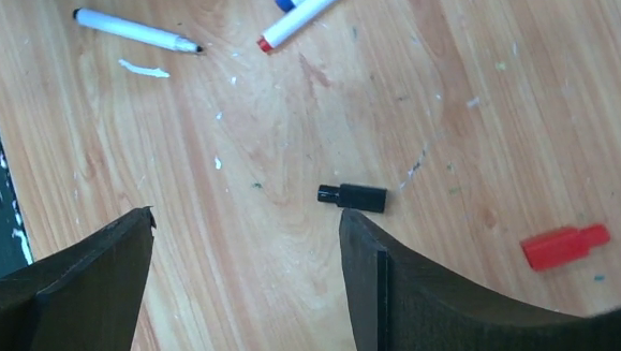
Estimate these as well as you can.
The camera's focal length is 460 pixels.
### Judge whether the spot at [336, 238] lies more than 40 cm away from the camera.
nope

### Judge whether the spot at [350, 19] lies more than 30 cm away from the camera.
nope

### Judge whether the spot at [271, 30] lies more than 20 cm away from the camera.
yep

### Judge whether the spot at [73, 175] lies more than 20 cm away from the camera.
yep

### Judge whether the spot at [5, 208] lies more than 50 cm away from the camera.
nope

